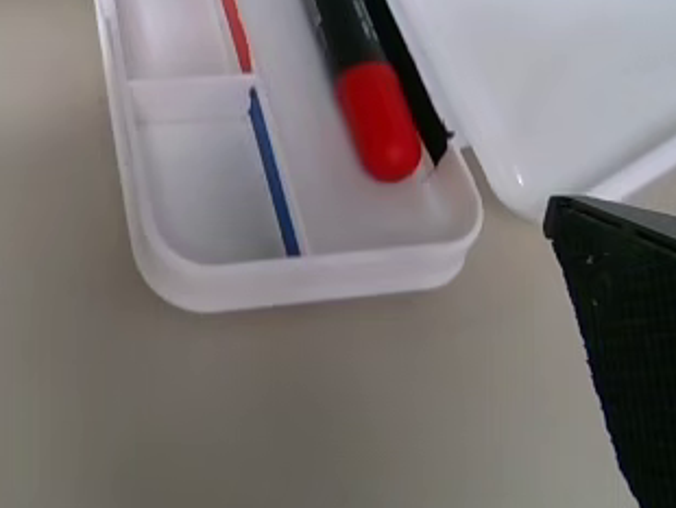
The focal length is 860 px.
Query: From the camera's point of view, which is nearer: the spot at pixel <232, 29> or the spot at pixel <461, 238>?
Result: the spot at pixel <461, 238>
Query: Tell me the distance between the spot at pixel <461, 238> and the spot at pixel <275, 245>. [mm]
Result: 46 millimetres
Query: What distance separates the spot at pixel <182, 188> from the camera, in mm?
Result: 228 millimetres
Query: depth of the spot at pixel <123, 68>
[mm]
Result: 232 millimetres
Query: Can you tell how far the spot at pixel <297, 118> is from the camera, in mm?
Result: 250 millimetres
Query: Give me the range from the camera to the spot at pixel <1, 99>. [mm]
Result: 237 millimetres
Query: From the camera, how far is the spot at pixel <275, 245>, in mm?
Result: 223 millimetres
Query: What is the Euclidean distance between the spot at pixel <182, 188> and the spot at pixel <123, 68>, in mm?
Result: 39 millimetres
